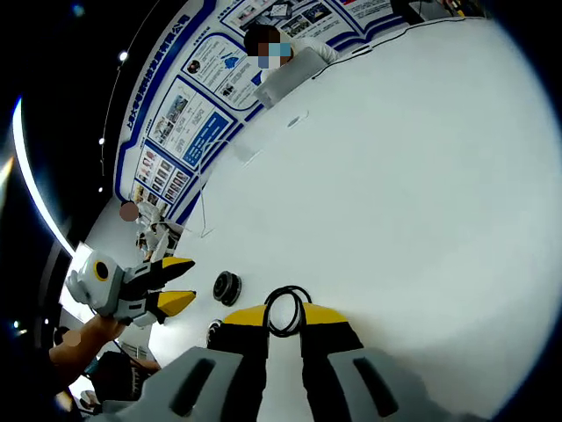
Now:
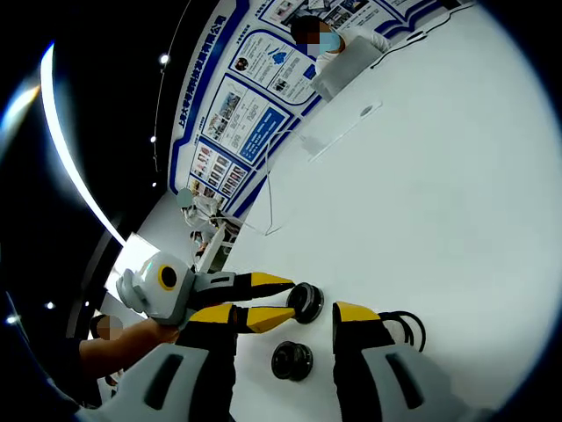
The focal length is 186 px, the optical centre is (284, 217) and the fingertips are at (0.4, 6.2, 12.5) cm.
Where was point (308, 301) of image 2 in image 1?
[227, 286]
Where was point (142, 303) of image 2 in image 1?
[86, 296]
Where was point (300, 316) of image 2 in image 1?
[221, 299]
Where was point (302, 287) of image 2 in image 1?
[223, 275]
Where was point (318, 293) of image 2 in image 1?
[236, 279]
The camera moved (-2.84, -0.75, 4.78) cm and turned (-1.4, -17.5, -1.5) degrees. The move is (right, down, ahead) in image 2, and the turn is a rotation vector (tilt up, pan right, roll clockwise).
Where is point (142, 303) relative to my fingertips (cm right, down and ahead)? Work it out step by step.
Match in image 1: (86, 296)
Lens distortion: too large to triangulate
Estimated depth ~ 14.6 cm
Right of the camera ~ -15.9 cm
Down from the camera ~ 9.6 cm
Offset = (right, down, depth) - fingertips = (-15.9, 9.6, 14.6) - (0.4, 6.2, 12.5) = (-16.3, 3.4, 2.1) cm
If I closed now, would that point be between the fingertips? no
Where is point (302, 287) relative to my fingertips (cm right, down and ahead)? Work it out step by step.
Match in image 1: (223, 275)
Lens distortion: too large to triangulate
Estimated depth ~ 18.6 cm
Right of the camera ~ 1.9 cm
Down from the camera ~ 7.4 cm
Offset = (right, down, depth) - fingertips = (1.9, 7.4, 18.6) - (0.4, 6.2, 12.5) = (1.5, 1.2, 6.1) cm
If I closed now, would that point be between the fingertips? no
